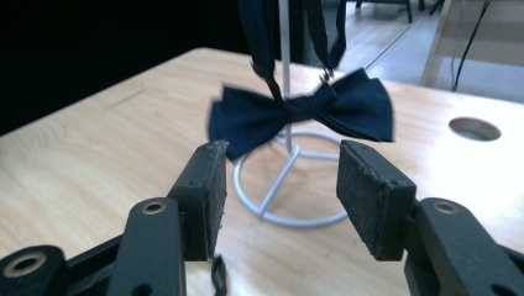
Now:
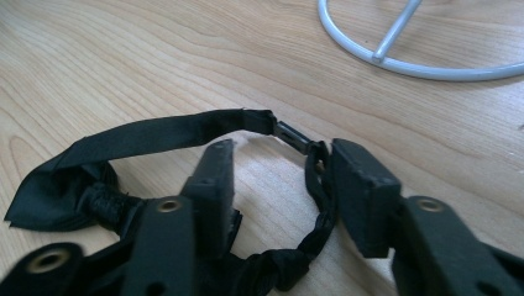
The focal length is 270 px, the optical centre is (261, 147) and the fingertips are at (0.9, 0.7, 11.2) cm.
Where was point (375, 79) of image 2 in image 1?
[259, 225]
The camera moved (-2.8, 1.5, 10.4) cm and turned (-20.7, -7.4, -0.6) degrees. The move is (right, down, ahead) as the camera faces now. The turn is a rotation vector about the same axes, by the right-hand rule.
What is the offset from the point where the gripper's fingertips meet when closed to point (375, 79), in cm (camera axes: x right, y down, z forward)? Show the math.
In image 1: (259, 225)
Lens distortion: small
With the camera's turn undone = (259, 225) rotated by (20.7, 7.4, 0.6) degrees = (294, 126)
Shift in x = 294 - 375 = -81 px
Pixels from centre = 294 - 261 = 33 px
Depth = (focal length · move right - pixels from centre · move ahead) / shift = (270 · (-2.8) - 33 · 10.4) / (-81) = (-756 - 343.2) / (-81) = -1099.2 / (-81) = 13.6 cm
Right of the camera = (x - centre x) · depth / focal length = (375 - 261) · 13.6 / 270 = 5.7 cm
Down from the camera = (y - centre y) · depth / focal length = (79 - 147) · 13.6 / 270 = -3.4 cm
From the fingertips = (right, down, depth) - fingertips = (5.7, -3.4, 13.6) - (0.9, 0.7, 11.2) = (4.8, -4.1, 2.4) cm
Between the fingers? no
